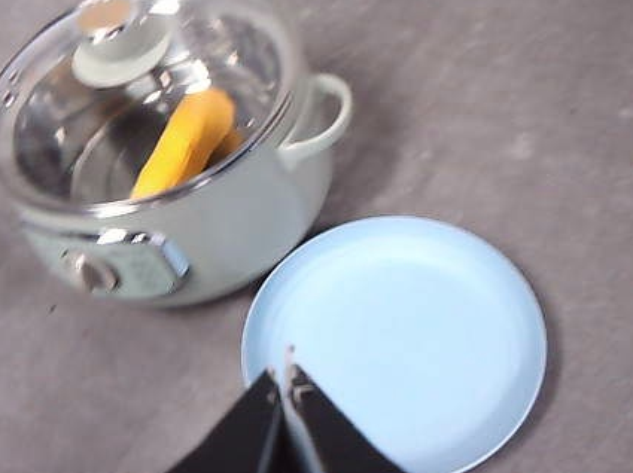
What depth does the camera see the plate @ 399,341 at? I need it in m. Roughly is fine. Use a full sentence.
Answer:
The distance between the lens and the plate @ 399,341 is 0.46 m.
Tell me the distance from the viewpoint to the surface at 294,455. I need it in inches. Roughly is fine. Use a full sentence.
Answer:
The surface at 294,455 is at a depth of 4 in.
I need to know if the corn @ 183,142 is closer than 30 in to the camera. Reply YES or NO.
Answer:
YES
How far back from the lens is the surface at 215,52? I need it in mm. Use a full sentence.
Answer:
From where the picture was taken, the surface at 215,52 is about 536 mm away.
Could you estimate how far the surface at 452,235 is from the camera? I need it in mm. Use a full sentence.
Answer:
The camera is separated from the surface at 452,235 by 489 mm.
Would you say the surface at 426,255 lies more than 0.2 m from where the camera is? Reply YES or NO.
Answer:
YES
